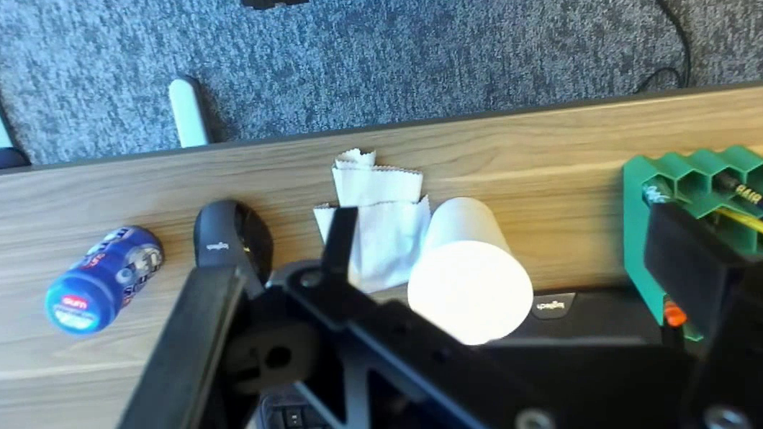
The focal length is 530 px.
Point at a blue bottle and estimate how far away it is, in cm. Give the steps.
Pixel: (92, 291)
Edge pixels: (83, 258), (127, 303)
Span in pixels = √((127 - 83)² + (303 - 258)²) = 63 px
Actual span ≈ 5.2 cm
Depth = focal length · actual span / span in pixels = 530 · 5.2 / 63 = 43.7 cm
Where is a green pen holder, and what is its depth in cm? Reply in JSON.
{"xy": [687, 172], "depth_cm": 40.1}
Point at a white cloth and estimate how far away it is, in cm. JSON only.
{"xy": [377, 188], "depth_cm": 46.7}
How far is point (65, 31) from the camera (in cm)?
119.5
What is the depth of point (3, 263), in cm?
52.7
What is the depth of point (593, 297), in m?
0.48
